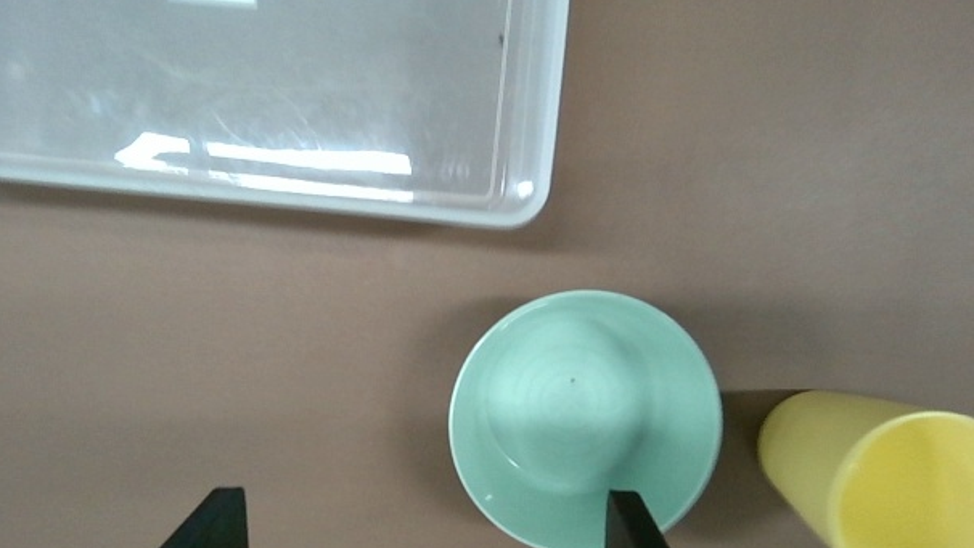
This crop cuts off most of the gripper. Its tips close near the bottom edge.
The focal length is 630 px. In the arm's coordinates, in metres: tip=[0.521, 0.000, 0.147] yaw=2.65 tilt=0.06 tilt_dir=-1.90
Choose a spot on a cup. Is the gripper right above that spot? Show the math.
Cup: at (875, 471)
Going straight down, the gripper lands at: (445, 421)
Gap right in the picture: about 0.206 m
Gap up in the picture: about -0.033 m
Picture right, in the arm's axes = (cos(yaw), sin(yaw)) = (cos(2.65), sin(2.65)) = (-0.882, 0.472)
Picture up, in the arm's axes = (-sin(yaw), cos(yaw)) = (-0.472, -0.882)
Move = gap right * picture right + gap up * picture up = 0.206 * (-0.882, 0.472) + (-0.033) * (-0.472, -0.882) = (-0.166, 0.126) m
New position = tip + move = (0.521, 0.000) + (-0.166, 0.126) = (0.355, 0.126) m
Length of the move = sqrt((-0.166)^2 + 0.126^2) = 0.208 m
Lined up (within 0.02 m)? 0.208 >= 0.02, so no
